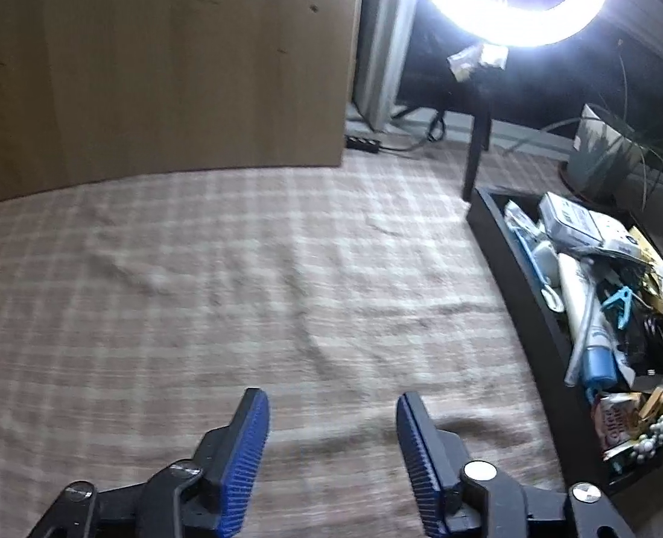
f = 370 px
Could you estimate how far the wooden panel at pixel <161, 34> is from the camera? around 13.7 inches
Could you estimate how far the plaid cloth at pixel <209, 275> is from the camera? around 14.4 inches
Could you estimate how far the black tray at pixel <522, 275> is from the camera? around 13.8 inches
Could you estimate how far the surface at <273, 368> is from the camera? around 12.2 inches
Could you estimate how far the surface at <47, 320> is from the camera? around 12.2 inches
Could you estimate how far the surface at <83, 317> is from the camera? around 12.5 inches
